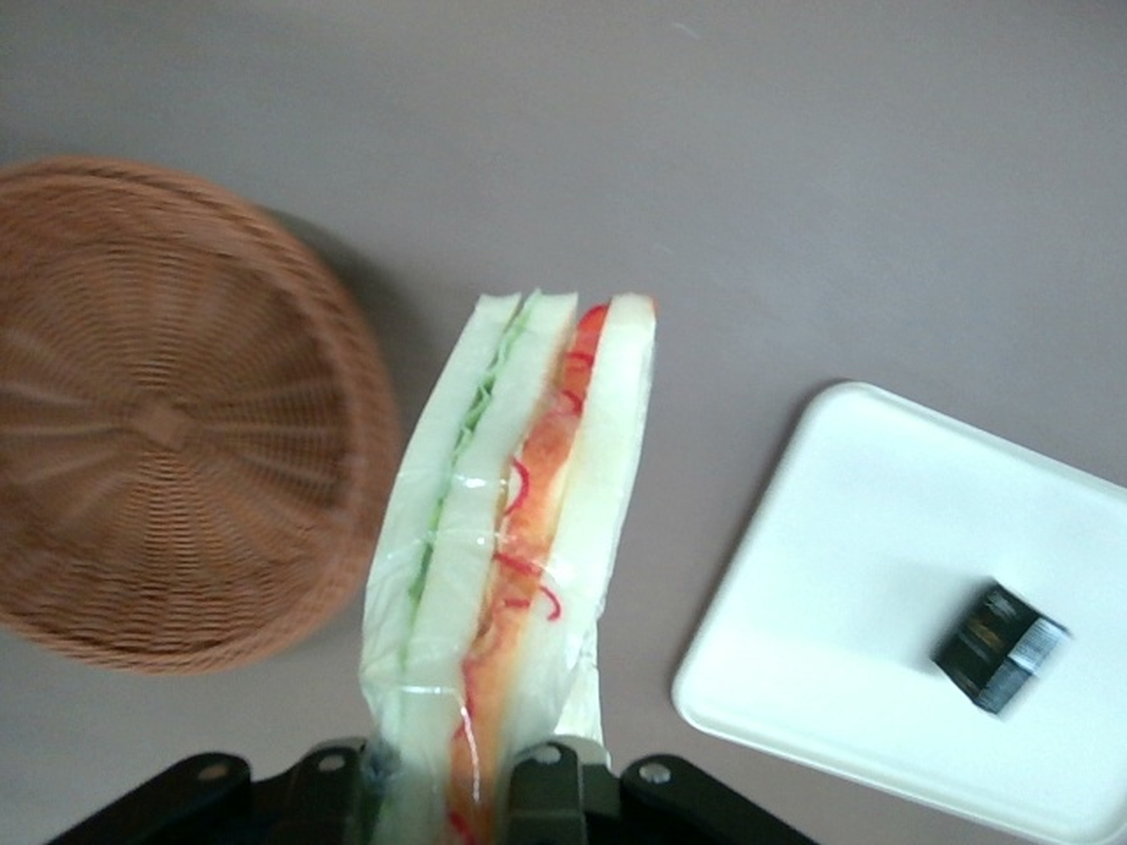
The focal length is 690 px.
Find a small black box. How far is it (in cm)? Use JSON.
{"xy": [1001, 646], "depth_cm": 43.9}
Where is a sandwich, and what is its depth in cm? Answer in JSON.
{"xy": [511, 546], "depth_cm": 12.7}
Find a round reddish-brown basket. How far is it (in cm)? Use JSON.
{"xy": [168, 414], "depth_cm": 41.0}
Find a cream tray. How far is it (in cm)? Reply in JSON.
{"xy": [846, 581], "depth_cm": 46.8}
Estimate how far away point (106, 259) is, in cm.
38.4
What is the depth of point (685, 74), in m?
0.387
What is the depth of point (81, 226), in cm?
36.8
